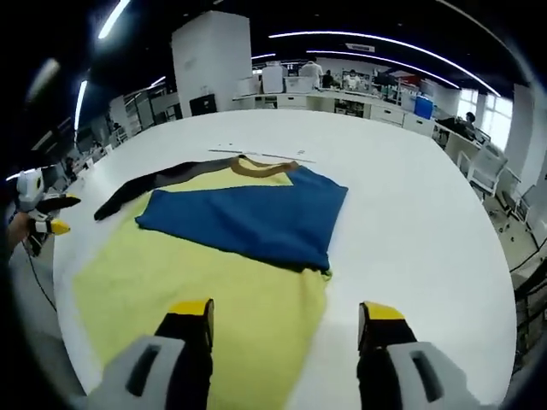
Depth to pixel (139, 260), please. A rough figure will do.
18 centimeters
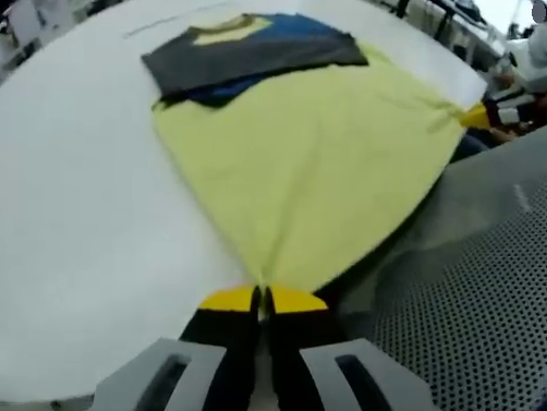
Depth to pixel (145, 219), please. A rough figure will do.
16 centimeters
